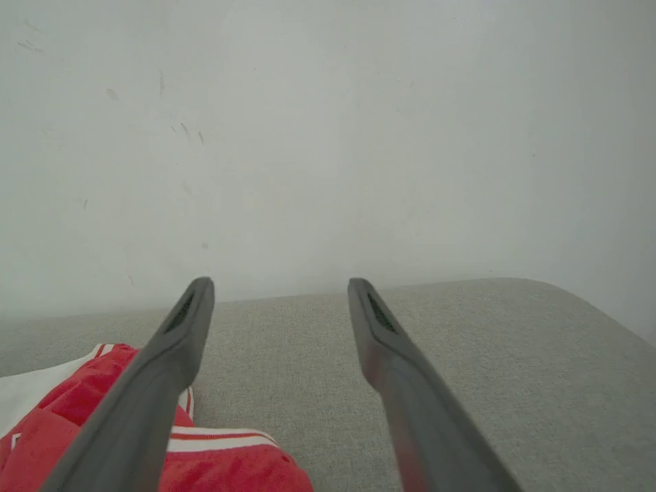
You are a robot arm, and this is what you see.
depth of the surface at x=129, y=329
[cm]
36.4 centimeters

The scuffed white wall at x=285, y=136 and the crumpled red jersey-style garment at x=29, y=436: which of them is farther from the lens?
the scuffed white wall

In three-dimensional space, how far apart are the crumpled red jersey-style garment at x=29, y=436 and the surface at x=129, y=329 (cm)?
21.7 centimeters

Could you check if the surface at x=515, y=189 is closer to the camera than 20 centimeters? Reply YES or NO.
NO

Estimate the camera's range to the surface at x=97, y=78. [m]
0.365 meters

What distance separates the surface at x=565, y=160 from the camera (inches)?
19.5 inches

